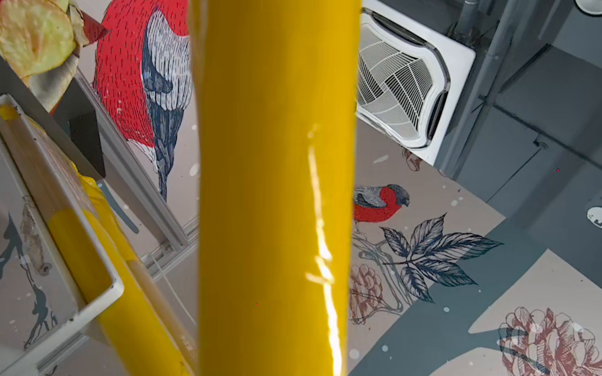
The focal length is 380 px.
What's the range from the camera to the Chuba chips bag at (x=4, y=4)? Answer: The depth is 29.1 centimetres.
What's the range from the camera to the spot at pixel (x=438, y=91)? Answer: The depth is 236.3 centimetres.
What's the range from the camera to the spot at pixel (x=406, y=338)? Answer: The depth is 69.4 centimetres.
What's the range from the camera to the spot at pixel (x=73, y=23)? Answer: The depth is 34.7 centimetres.
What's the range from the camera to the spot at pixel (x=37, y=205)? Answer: The depth is 23.2 centimetres.
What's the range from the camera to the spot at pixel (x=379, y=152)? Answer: The depth is 90.6 centimetres.
